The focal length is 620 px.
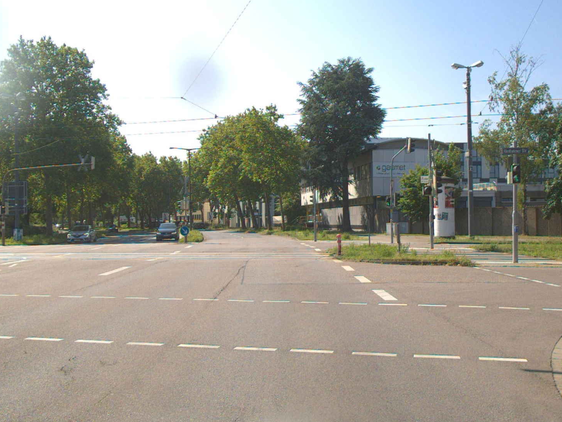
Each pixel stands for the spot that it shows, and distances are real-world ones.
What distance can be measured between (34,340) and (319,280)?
8050mm

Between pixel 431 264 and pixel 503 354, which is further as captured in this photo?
pixel 431 264

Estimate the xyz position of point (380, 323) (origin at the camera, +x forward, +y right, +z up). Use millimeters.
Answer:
(8839, 1411, -1527)

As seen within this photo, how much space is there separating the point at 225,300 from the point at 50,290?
14.7ft

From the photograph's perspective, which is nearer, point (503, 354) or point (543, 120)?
point (503, 354)

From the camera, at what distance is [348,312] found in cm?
1003

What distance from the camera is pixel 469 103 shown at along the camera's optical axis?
3895 centimetres

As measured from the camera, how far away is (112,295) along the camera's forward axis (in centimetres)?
1253

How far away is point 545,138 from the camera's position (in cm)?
4528

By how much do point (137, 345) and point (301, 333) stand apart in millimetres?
2148

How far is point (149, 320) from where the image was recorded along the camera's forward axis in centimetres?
945

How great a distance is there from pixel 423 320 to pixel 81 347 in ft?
15.6

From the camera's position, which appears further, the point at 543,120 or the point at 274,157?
the point at 274,157

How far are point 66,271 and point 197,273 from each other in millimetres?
4397

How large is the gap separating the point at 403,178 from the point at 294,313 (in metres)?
47.2

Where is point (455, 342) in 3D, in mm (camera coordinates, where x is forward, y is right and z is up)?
(7579, 2148, -1537)

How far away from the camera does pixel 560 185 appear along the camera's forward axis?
144 ft

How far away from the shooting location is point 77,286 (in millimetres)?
14438

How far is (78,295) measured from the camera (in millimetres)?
12772

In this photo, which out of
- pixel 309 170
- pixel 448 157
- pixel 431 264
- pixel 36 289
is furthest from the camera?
pixel 309 170

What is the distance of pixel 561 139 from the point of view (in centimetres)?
4220

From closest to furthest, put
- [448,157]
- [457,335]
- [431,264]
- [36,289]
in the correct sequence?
[457,335] → [36,289] → [431,264] → [448,157]

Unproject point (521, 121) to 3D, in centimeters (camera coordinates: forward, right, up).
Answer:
(4591, 1796, 639)
